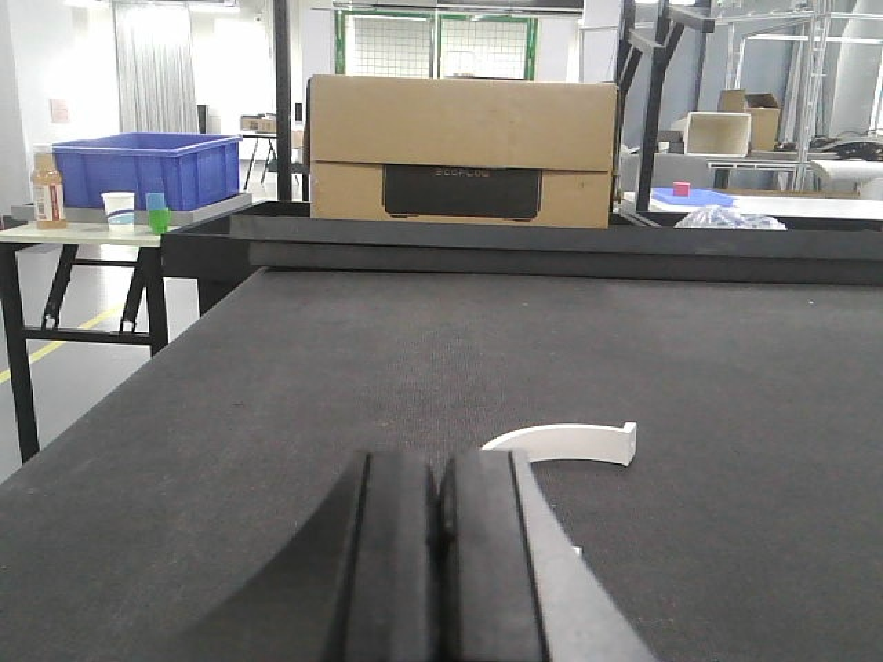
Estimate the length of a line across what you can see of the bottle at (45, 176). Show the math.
True size ~ 19.6 cm
Edge pixels: (42, 145), (51, 228)
Size in the image = sqrt((51 - 42)**2 + (228 - 145)**2) = 83 px
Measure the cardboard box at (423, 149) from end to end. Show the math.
True size ~ 47.1 cm
Edge pixels: (308, 146), (611, 156)
Size in the image = sqrt((611 - 308)**2 + (156 - 146)**2) = 303 px
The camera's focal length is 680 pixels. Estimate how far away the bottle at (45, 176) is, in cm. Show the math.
Depth = focal length * true size / size in the image = 680 * 19.6 / 83 = 160.6 cm
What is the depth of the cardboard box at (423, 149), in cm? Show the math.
Depth = focal length * true size / size in the image = 680 * 47.1 / 303 = 105.7 cm
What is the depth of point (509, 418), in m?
0.56
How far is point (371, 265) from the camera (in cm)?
106.6
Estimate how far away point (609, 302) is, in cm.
91.6
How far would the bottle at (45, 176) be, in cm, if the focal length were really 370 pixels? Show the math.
Depth = focal length * true size / size in the image = 370 * 19.6 / 83 = 87.4 cm
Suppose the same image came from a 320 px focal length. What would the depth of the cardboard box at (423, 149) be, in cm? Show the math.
Depth = focal length * true size / size in the image = 320 * 47.1 / 303 = 49.7 cm
